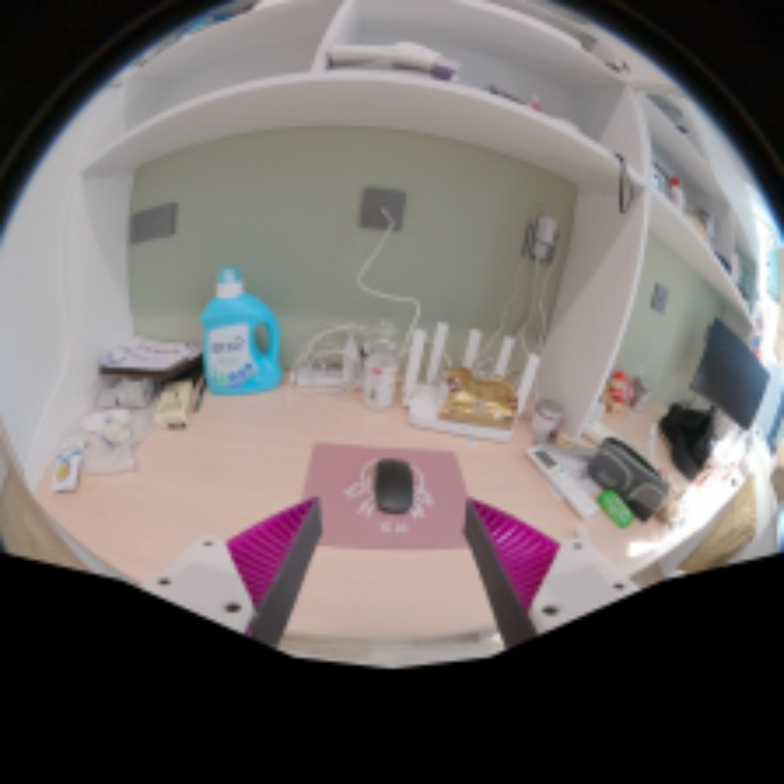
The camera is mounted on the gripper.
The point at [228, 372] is 63 millimetres above the table.
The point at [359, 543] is 0 millimetres above the table.
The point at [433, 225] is 390 millimetres above the table.
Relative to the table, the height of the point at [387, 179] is 480 millimetres.
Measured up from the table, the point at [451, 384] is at 98 millimetres.
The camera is 373 millimetres above the table.
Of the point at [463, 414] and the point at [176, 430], the point at [176, 430] is lower.
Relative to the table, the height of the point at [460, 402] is 72 millimetres.
